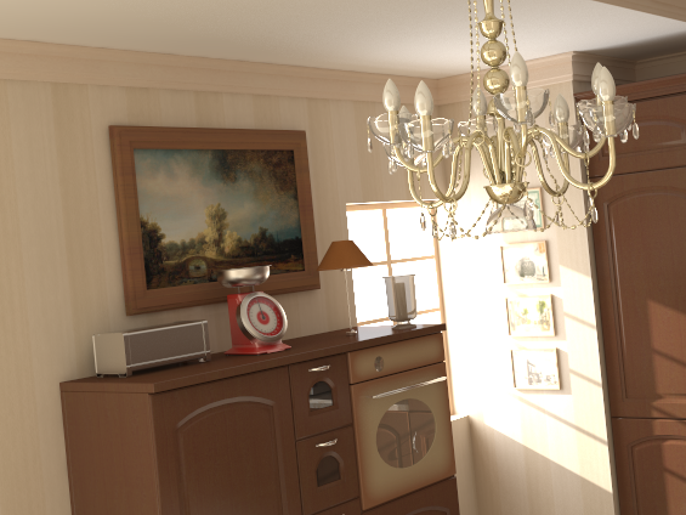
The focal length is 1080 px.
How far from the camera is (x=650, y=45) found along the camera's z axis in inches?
191

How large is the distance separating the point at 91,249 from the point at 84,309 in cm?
21

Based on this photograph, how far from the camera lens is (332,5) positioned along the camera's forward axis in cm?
351

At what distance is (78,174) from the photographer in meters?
3.86

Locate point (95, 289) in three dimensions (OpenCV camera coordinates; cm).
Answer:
(-86, 11, 388)

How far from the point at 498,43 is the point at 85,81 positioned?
2235mm

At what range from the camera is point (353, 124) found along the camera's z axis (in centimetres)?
494

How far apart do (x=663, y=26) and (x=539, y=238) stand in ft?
3.91

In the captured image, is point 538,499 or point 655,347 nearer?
point 655,347

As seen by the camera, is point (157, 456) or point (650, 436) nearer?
point (157, 456)

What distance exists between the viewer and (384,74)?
199 inches

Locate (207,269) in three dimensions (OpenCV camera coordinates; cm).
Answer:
(-52, 4, 423)

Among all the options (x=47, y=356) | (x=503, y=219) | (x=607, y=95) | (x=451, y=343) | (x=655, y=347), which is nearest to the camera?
(x=607, y=95)

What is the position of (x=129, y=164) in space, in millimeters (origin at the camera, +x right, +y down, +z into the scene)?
(-767, -337, 3964)

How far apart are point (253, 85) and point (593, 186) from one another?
275 cm

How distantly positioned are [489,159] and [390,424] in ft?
7.73

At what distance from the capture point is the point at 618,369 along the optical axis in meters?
4.88

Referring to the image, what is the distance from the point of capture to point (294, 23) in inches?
148

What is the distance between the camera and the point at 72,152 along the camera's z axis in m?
3.85

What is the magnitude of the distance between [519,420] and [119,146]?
242 centimetres

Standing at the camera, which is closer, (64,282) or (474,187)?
(64,282)

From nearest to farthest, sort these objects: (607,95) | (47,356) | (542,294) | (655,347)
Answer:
(607,95)
(47,356)
(655,347)
(542,294)

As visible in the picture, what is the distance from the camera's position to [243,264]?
4.37m
